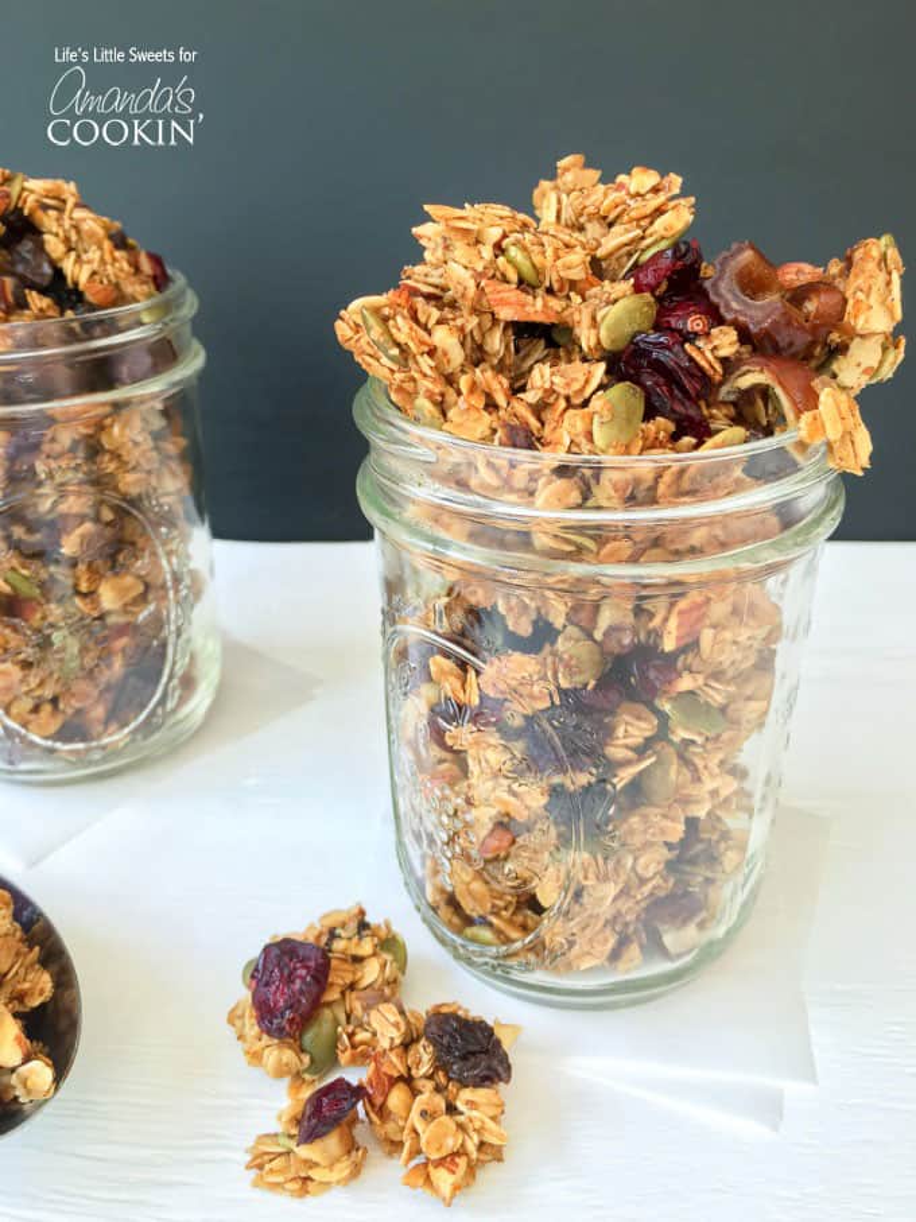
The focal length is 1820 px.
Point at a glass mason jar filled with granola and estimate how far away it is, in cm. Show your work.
Pixel: (605, 565)
Endpoints: (558, 996), (639, 167)
Apparent span = √((639 - 558)² + (996 - 167)²) = 833 px
True span ≈ 15.0 cm
Distance = focal length · true span / apparent span = 1820 · 15.0 / 833 = 32.8 cm
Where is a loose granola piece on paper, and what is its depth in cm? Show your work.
Pixel: (437, 1102)
Endpoints: (431, 1008), (445, 1202)
Apparent span = √((445 - 431)² + (1202 - 1008)²) = 195 px
True span ≈ 3.5 cm
Distance = focal length · true span / apparent span = 1820 · 3.5 / 195 = 32.7 cm
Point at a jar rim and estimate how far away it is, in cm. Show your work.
Pixel: (571, 458)
Endpoints: (381, 422), (814, 458)
Apparent span = √((814 - 381)² + (458 - 422)²) = 434 px
True span ≈ 7.4 cm
Distance = focal length · true span / apparent span = 1820 · 7.4 / 434 = 31.0 cm
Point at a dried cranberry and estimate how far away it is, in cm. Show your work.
Pixel: (667, 380)
Endpoints: (636, 336), (706, 437)
Apparent span = √((706 - 636)² + (437 - 336)²) = 123 px
True span ≈ 2.1 cm
Distance = focal length · true span / apparent span = 1820 · 2.1 / 123 = 31.1 cm
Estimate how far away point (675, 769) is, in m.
0.33
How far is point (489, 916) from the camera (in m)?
0.36
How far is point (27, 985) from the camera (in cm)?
35.4
